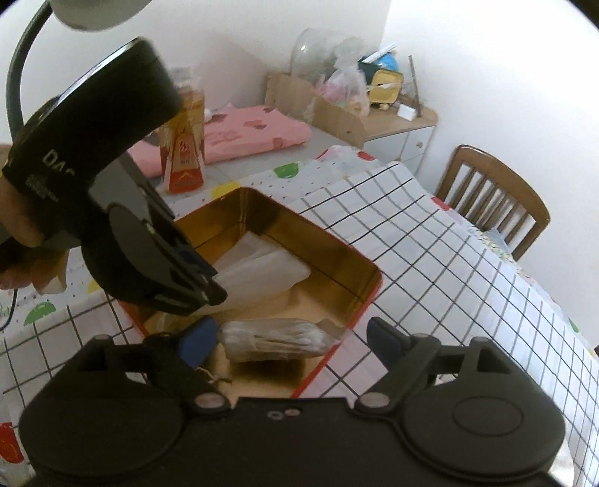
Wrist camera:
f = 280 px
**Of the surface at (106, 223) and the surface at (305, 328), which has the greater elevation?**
The surface at (106, 223) is higher.

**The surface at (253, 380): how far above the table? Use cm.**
It's 0.0 cm up.

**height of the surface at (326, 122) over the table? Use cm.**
It's 1.8 cm up.

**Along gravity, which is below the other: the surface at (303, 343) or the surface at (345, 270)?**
The surface at (345, 270) is lower.

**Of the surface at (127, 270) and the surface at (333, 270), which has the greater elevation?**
It's the surface at (127, 270).

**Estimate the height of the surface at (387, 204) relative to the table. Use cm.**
Its height is 0.0 cm.

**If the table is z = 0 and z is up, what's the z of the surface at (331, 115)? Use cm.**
It's 3.9 cm up.

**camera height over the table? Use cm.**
The camera is at 23.8 cm.

